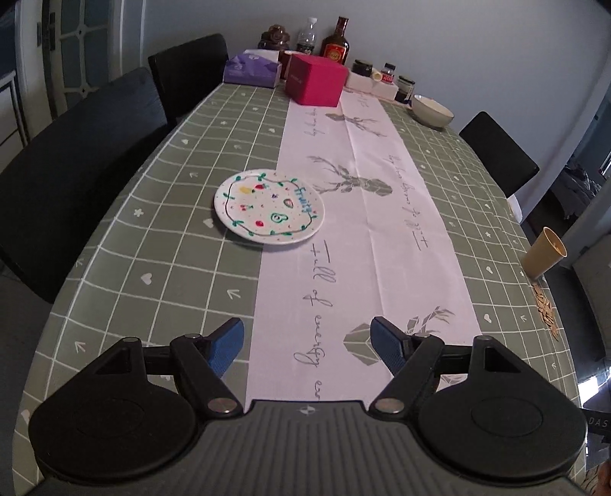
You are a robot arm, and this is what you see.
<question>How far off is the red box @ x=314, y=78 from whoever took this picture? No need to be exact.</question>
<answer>In this image, the depth of the red box @ x=314, y=78 is roughly 23 in.</answer>
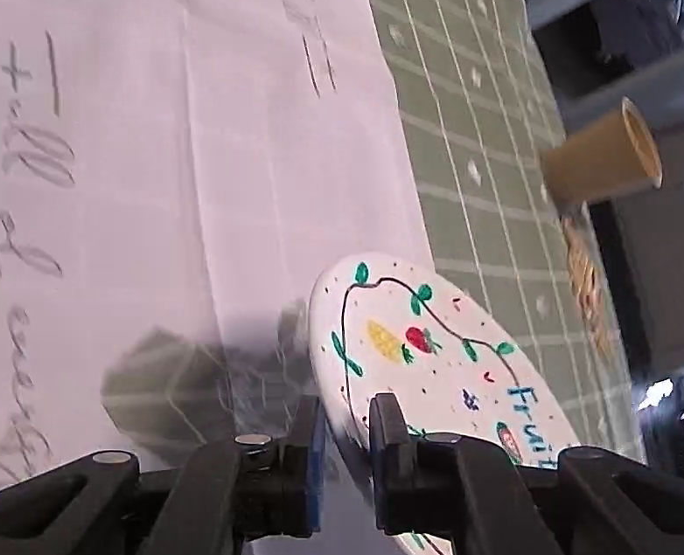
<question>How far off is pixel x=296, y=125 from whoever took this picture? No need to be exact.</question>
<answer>In this image, the depth of pixel x=296, y=125 is roughly 12 in.</answer>
